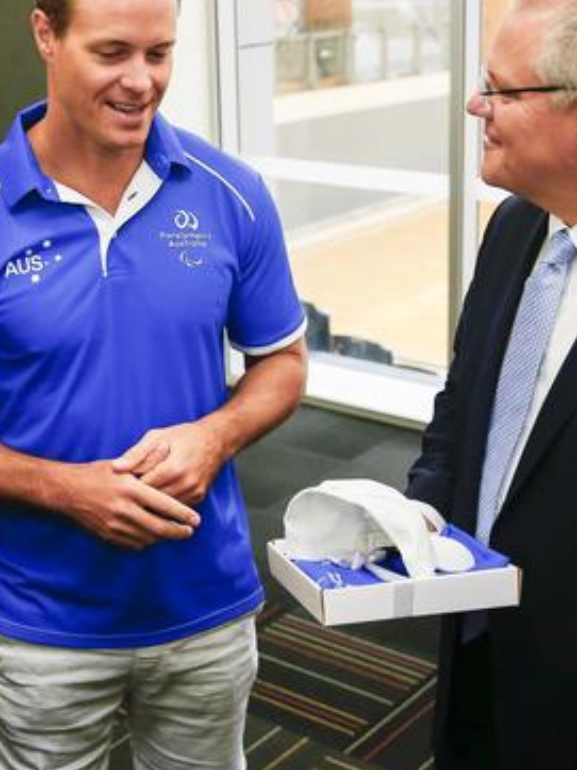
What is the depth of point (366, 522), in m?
1.55
